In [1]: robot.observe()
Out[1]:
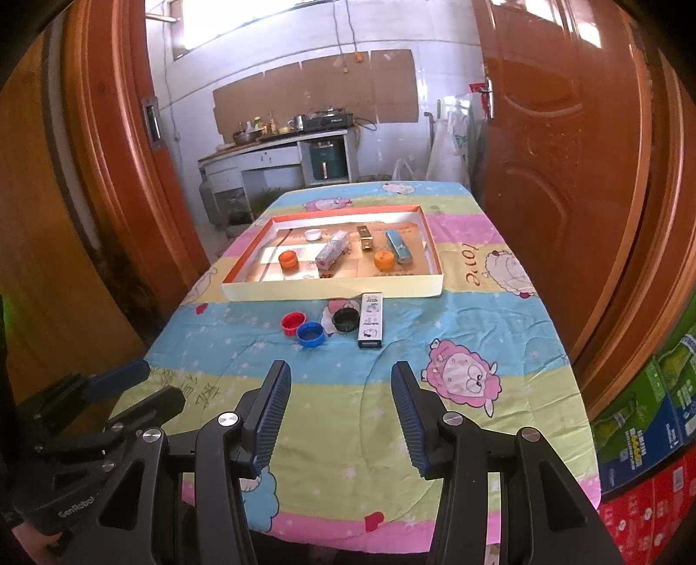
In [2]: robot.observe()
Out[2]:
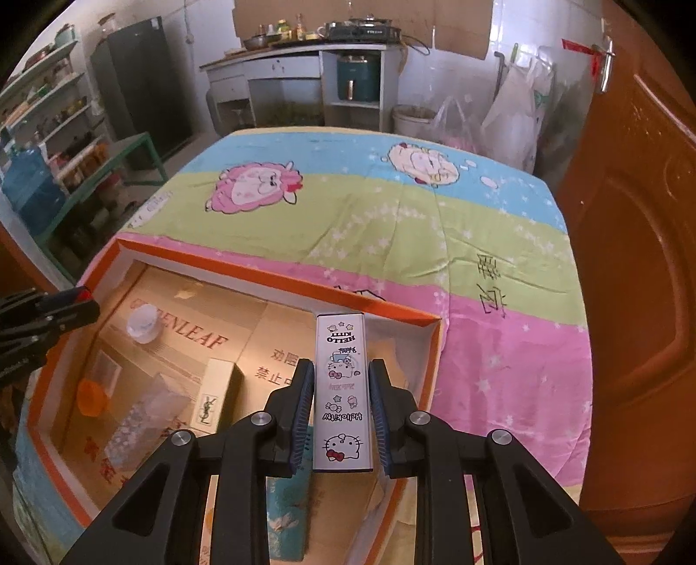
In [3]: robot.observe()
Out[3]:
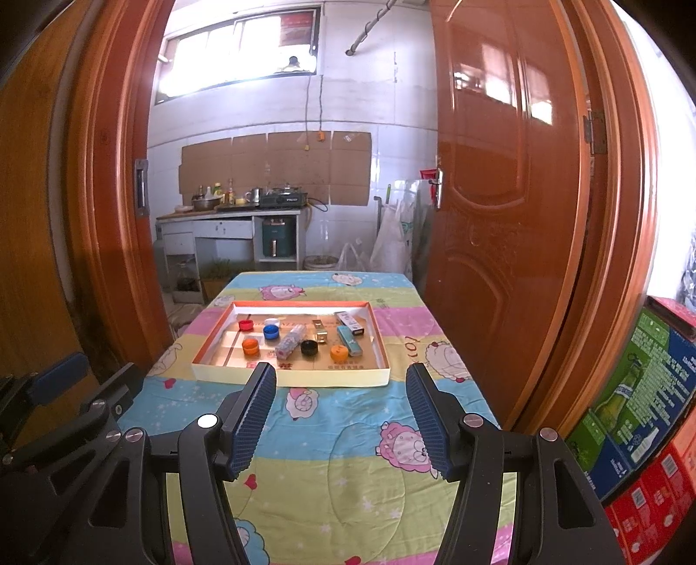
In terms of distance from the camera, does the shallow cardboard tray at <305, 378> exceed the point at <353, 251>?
Nope
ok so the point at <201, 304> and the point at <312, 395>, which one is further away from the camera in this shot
The point at <201, 304>
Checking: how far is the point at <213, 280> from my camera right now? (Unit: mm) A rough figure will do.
1944 mm
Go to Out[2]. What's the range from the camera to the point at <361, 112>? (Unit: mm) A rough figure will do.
1255 mm
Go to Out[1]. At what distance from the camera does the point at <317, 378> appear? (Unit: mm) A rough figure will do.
256 mm
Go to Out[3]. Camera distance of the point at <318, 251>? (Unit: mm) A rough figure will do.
2287 mm
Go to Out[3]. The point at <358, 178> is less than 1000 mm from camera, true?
Nope
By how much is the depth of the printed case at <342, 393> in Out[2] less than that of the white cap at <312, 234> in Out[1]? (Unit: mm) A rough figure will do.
350 mm
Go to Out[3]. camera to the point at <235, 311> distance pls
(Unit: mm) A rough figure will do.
552 mm
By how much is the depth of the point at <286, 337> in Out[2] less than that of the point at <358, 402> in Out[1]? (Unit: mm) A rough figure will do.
65 mm
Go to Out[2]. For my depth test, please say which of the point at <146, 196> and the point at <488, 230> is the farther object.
The point at <146, 196>
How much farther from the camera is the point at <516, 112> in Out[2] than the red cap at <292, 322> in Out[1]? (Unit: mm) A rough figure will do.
381 mm
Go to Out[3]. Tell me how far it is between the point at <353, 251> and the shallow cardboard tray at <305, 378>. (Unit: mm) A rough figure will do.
1253 mm
